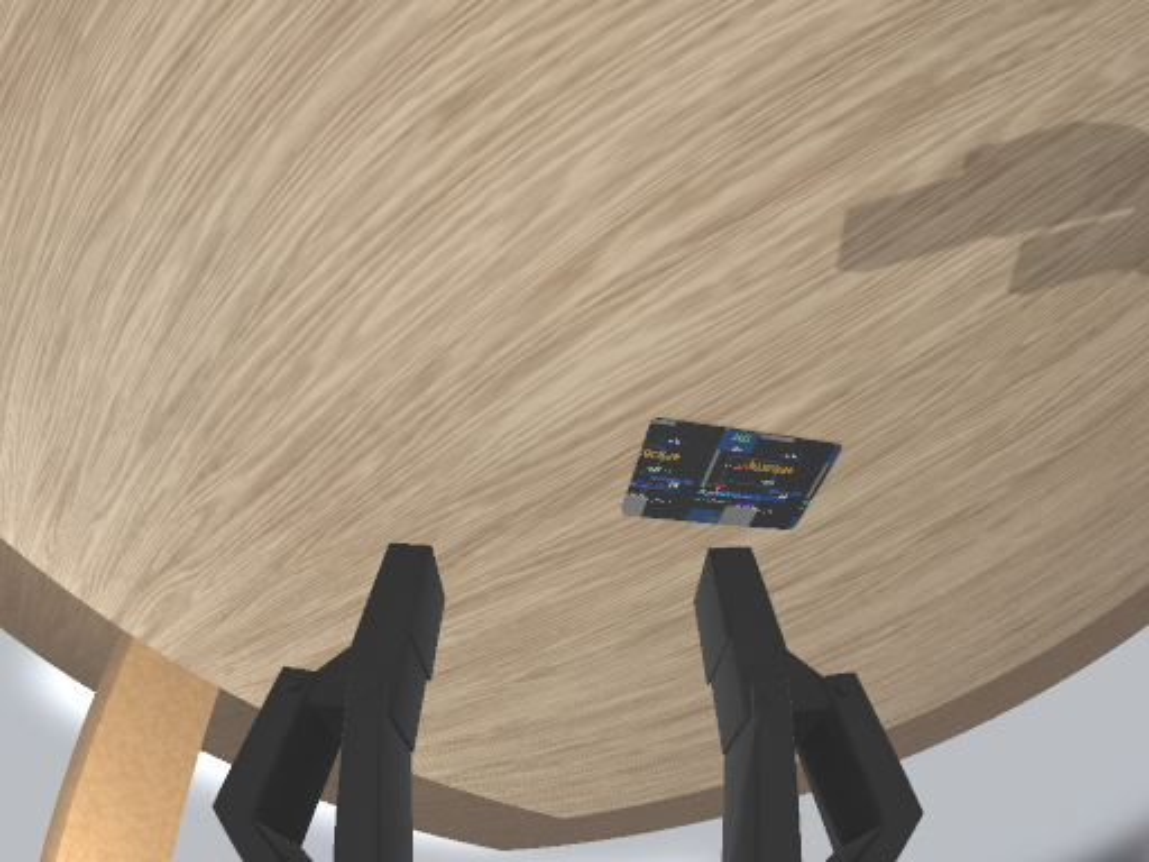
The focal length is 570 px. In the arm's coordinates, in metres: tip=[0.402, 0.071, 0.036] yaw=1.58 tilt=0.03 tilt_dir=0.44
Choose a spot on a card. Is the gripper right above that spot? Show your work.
Card: pixel (725, 474)
Where the gripper would land: (568, 366)
Error right in the picture ≈ 0.066 m
Error up in the picture ≈ -0.053 m
Picture right, in the arm's axes = (cos(yaw), sin(yaw)) = (cos(1.58), sin(1.58)) = (-0.009, 1.000)
Picture up, in the arm's axes = (-sin(yaw), cos(yaw)) = (-1.000, -0.009)
Move = error right × picture right + error up × picture up = 0.066 × (-0.009, 1.000) + (-0.053) × (-1.000, -0.009) = (0.052, 0.066) m
Goal = tip + move = (0.402, 0.071) + (0.052, 0.066) = (0.454, 0.137) m
Distance to move = √(0.052² + 0.066²) = 0.084 m
Lined up (within 0.02 m)? 0.084 ≥ 0.02, so no
